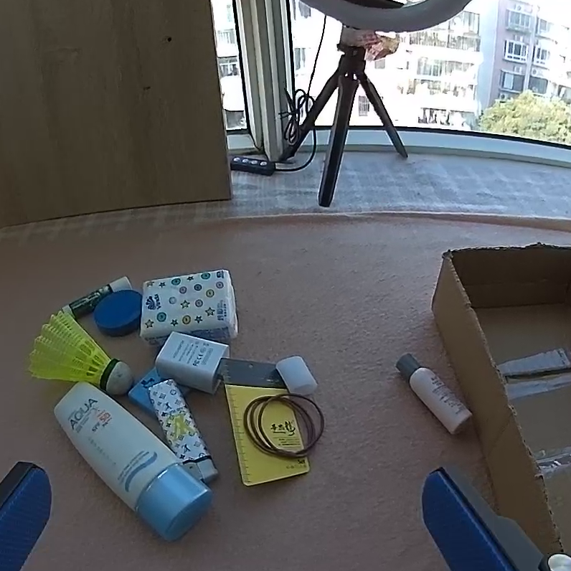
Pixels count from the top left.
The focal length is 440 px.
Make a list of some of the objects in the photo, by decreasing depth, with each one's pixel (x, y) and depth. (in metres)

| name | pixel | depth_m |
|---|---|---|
| black tripod | [350, 75] | 0.445 |
| blue round lid | [118, 313] | 0.391 |
| small white box | [201, 304] | 0.351 |
| small white box | [192, 361] | 0.324 |
| yellow shuttlecock | [63, 350] | 0.324 |
| brown cord loop | [310, 417] | 0.311 |
| small white bottle | [430, 389] | 0.295 |
| yellow notepad | [256, 466] | 0.276 |
| white blue lotion tube | [145, 473] | 0.263 |
| blue round lid | [175, 500] | 0.251 |

